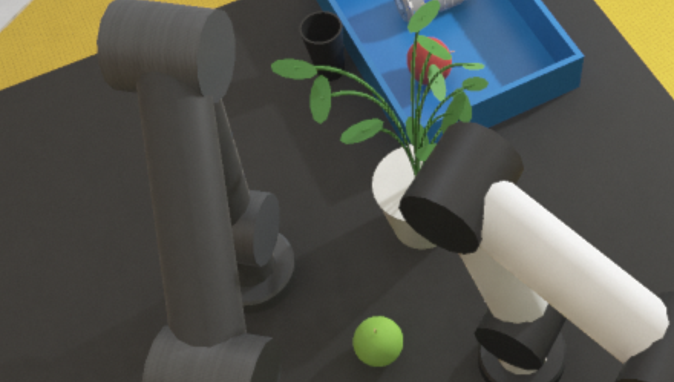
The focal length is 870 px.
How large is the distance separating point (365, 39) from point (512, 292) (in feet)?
2.21

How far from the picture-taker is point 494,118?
4.402ft

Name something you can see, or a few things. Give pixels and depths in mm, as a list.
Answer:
- cup (323, 51): 1374 mm

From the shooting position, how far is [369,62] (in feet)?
4.46

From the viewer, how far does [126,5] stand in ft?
2.99

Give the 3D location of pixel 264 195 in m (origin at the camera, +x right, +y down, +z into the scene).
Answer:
(-0.090, 0.006, 1.124)

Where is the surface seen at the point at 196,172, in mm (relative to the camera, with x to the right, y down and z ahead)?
(-135, -17, 878)

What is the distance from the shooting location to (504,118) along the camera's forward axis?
1354mm

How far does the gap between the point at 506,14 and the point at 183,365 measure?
0.89 m

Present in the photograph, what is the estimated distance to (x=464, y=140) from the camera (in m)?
0.84

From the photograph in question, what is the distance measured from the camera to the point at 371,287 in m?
1.24

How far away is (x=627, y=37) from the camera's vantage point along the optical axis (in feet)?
7.74

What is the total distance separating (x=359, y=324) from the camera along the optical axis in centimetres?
121.2
